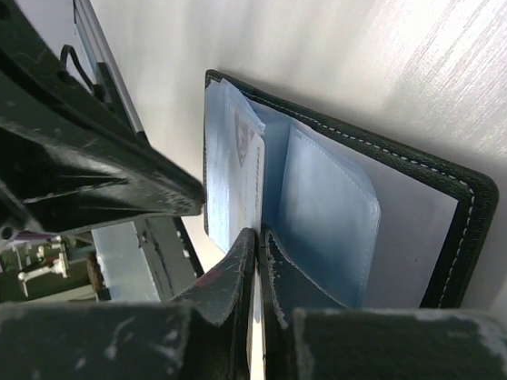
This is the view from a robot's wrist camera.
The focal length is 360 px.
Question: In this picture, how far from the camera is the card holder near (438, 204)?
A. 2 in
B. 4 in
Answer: B.

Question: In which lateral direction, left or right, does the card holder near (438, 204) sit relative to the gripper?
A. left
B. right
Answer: B.

